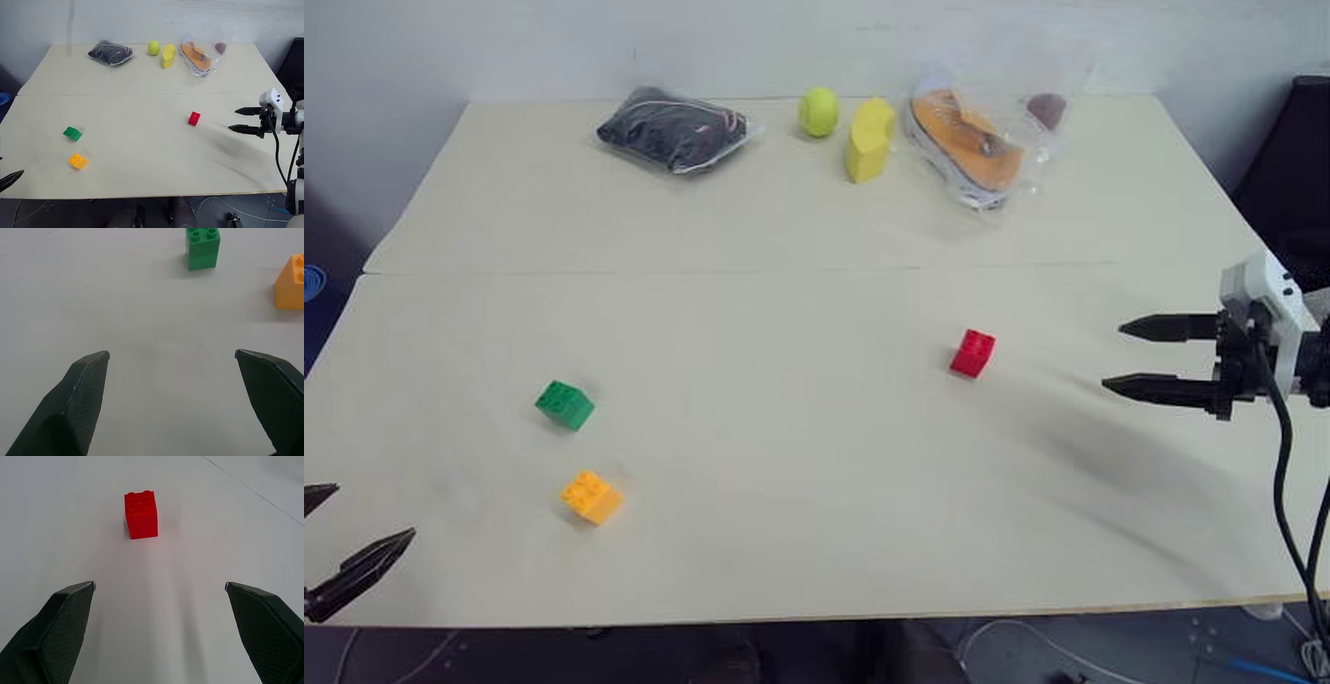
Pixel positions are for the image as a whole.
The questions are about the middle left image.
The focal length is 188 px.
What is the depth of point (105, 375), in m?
0.095
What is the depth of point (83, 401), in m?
0.065
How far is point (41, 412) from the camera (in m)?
0.056
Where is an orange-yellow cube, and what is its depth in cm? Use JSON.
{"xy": [290, 284], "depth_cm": 15.1}
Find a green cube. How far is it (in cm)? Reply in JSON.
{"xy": [203, 247], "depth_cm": 17.5}
